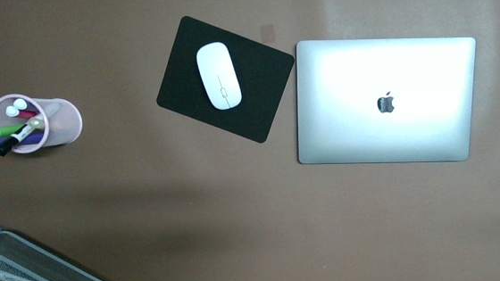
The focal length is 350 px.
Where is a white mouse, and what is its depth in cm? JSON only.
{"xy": [219, 78], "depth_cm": 58.4}
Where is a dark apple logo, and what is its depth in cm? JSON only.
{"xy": [386, 102], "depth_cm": 60.1}
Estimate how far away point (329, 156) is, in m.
0.62
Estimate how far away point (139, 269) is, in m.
0.67
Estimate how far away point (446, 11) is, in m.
0.58
